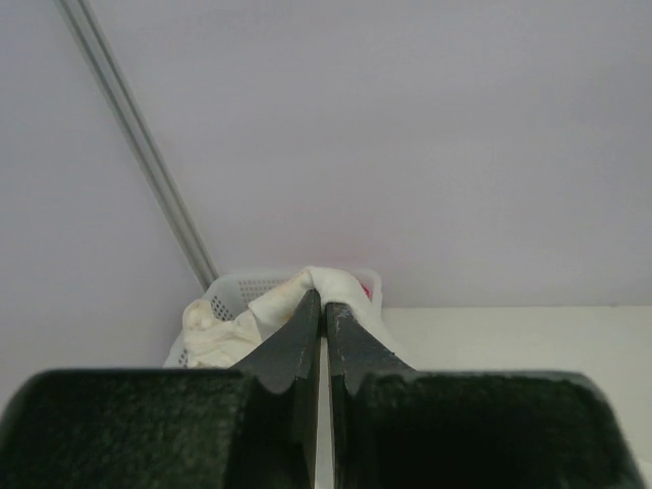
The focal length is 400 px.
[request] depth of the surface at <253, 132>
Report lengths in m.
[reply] 0.619m
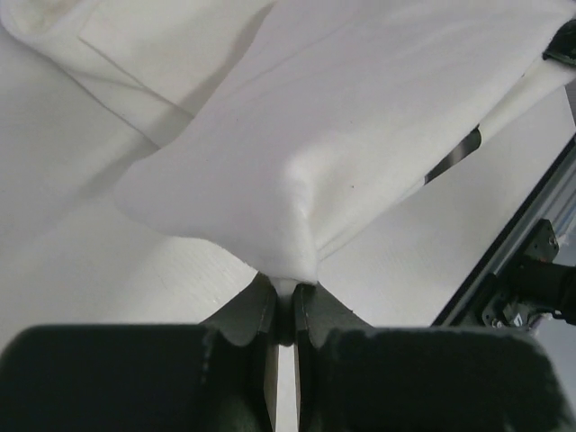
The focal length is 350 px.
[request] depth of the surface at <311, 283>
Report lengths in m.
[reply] 0.108m
